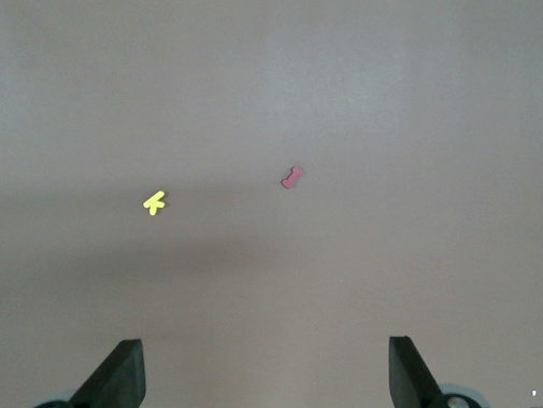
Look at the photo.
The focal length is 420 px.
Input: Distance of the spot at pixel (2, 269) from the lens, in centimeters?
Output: 61.9 cm.
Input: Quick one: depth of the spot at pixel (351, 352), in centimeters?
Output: 65.6 cm.
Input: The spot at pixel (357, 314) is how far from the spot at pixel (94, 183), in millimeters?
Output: 436 mm.
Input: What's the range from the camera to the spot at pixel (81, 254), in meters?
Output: 0.618 m.
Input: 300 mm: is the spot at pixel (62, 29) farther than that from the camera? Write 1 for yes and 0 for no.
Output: 1
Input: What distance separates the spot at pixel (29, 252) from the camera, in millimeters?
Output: 615 mm.
